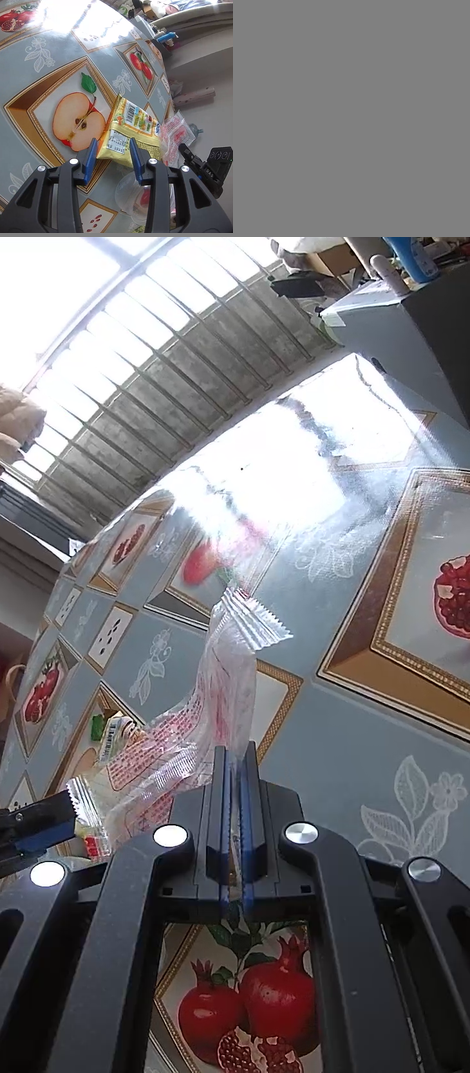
Operator: How much farther off is the surface at (115, 103) than the fruit-print table @ (23, 86) in cm?
Robot: 6.8 centimetres
Operator: From where this photo was taken, how far away is the yellow snack packet @ (131, 125) in cm?
Robot: 14.4 centimetres
Operator: Along the viewing direction, how far away is the surface at (24, 98) in cm?
Robot: 8.0 centimetres
Operator: Which lies at a shorter distance from the camera: the surface at (48, 164) or the roll @ (193, 94)?
Robot: the surface at (48, 164)
Operator: Please give distance of the fruit-print table @ (23, 86) from the surface at (24, 98). Measure in cm.
Robot: 1.5 centimetres
